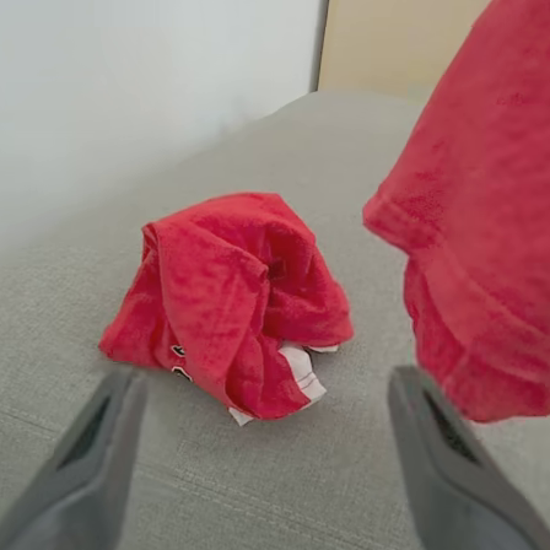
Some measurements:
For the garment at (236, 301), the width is 13.5 cm.
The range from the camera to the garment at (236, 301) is 34.8 cm.
